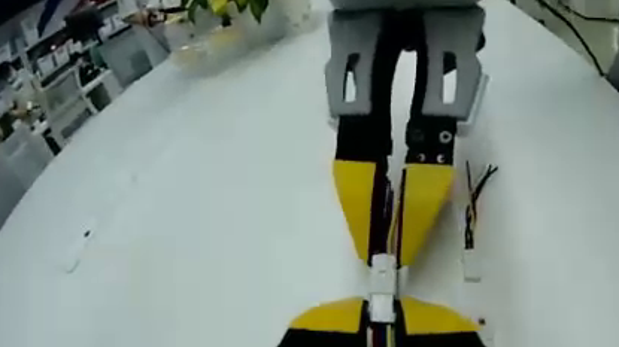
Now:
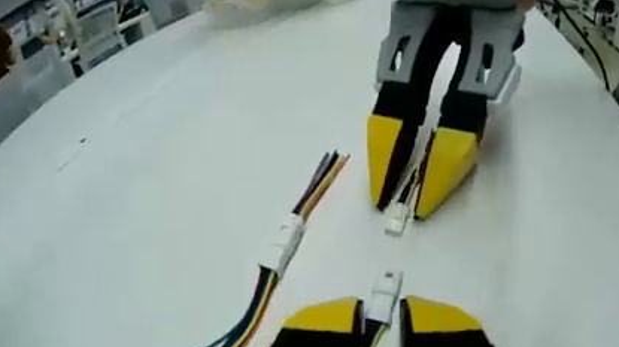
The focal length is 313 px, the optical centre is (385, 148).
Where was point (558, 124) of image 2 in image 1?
[571, 125]
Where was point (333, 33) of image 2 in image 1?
[315, 66]
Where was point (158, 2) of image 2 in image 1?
[117, 58]
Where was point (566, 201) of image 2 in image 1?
[601, 203]
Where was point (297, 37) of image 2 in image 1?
[279, 78]
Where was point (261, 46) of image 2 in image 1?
[245, 94]
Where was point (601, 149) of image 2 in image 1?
[615, 141]
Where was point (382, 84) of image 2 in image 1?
moved
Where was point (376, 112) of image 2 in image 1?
moved
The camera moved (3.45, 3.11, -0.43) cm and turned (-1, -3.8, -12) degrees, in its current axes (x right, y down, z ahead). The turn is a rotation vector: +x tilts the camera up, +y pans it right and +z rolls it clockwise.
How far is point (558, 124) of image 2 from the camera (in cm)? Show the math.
In image 1: (571, 125)
Lens distortion: too large to triangulate
Depth by eye: about 22.9 cm
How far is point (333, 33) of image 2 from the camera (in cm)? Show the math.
In image 1: (315, 66)
Lens distortion: too large to triangulate
Depth by eye: about 45.3 cm
